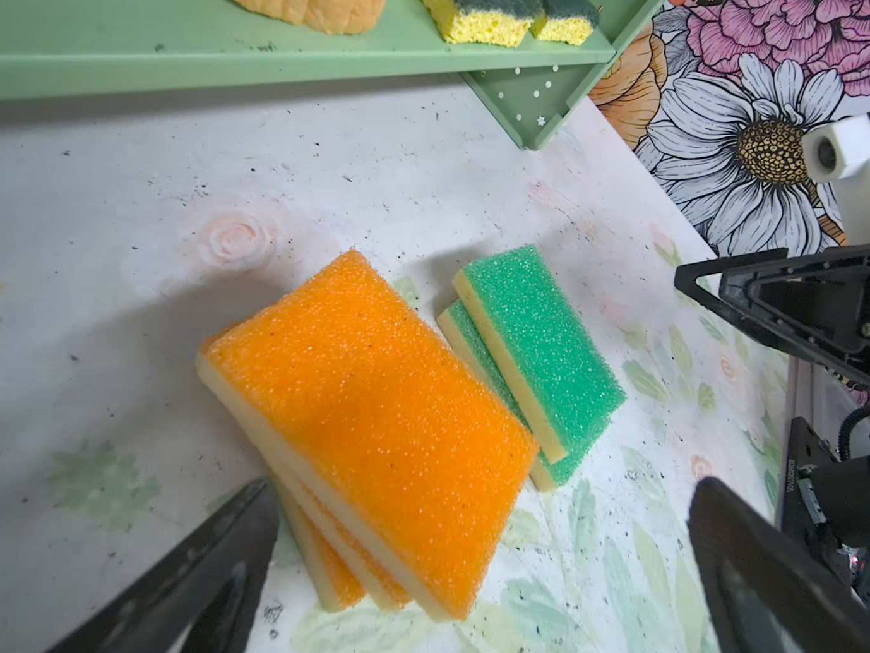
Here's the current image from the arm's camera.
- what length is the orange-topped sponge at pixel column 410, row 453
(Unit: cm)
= 11.3
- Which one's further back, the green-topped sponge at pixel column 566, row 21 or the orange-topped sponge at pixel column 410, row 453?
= green-topped sponge
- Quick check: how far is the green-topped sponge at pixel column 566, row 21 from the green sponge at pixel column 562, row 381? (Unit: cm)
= 20.8
